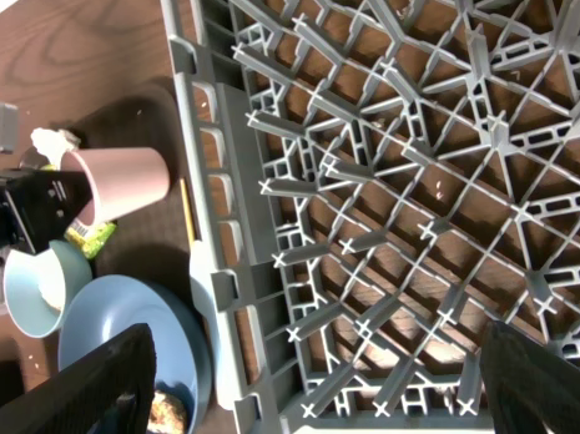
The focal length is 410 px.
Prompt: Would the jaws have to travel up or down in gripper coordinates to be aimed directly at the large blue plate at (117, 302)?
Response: Down.

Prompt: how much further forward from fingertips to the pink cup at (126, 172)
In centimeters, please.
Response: Approx. 30.1 cm.

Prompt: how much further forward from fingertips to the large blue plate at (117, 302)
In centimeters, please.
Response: Approx. 29.9 cm.

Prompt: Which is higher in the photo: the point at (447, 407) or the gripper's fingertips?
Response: The gripper's fingertips.

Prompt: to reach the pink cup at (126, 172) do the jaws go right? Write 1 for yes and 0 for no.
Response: 0

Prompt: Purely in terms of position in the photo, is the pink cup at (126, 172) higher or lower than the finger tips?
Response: Higher.

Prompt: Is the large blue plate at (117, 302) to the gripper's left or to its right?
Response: Left.

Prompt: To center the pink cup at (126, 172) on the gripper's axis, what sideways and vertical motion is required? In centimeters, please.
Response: 19.2 cm to the left, 6.2 cm down.

